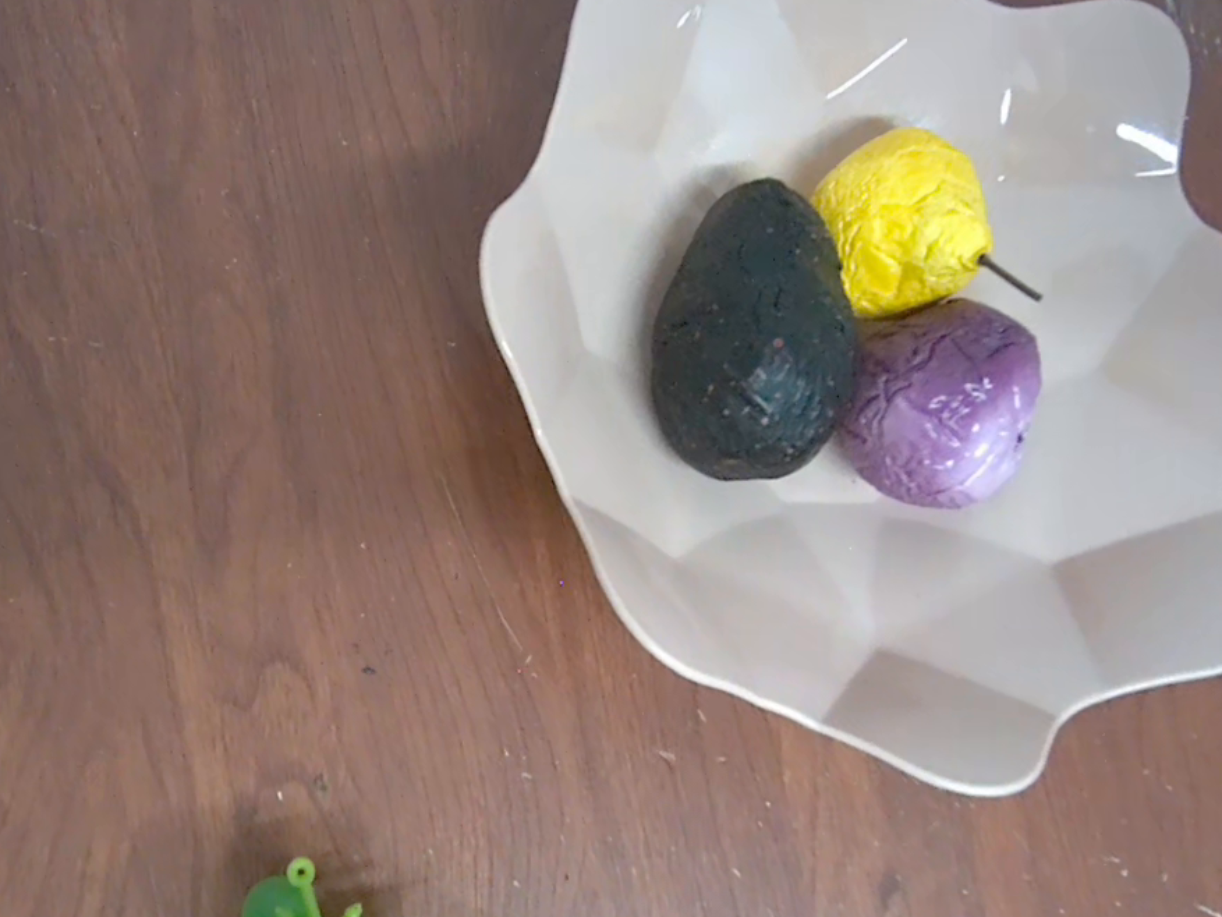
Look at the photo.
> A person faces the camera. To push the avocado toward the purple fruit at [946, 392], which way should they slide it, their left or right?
left
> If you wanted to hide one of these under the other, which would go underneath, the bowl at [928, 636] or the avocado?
the avocado
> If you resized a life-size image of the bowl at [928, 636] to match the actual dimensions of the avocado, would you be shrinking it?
yes
